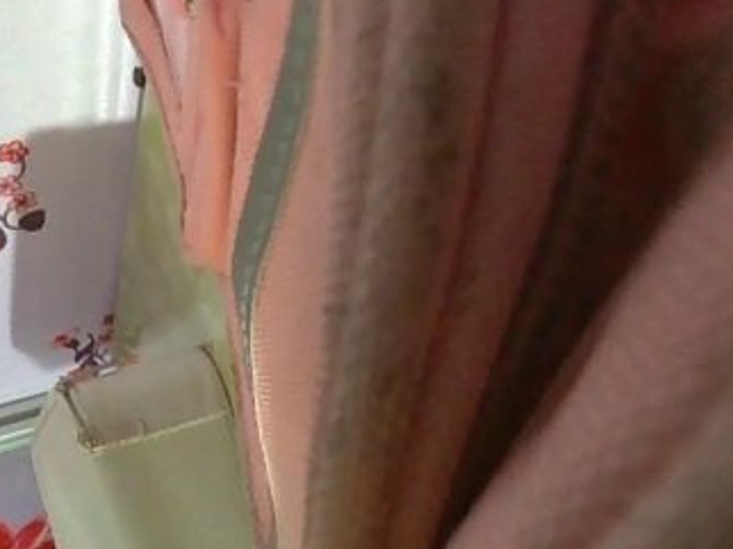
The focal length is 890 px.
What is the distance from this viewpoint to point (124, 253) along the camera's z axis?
0.688m

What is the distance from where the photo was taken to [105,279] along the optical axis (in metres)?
0.716

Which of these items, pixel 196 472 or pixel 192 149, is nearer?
pixel 192 149

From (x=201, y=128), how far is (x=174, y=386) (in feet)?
0.970

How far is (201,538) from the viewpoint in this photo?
50.9cm

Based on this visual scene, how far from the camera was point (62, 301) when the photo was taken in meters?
0.718

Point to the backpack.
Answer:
(640, 203)

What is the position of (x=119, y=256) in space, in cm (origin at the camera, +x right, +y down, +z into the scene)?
(-19.6, -1.4, 70.1)

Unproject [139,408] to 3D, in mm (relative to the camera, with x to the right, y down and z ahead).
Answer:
(-134, 79, 520)

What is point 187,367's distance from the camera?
54.6cm

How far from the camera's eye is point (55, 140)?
0.567m

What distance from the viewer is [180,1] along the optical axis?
27.7 cm

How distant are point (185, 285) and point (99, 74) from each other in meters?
0.141

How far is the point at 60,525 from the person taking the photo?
628 millimetres

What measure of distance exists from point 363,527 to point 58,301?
27.16 inches

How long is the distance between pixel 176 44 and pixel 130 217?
36.5cm
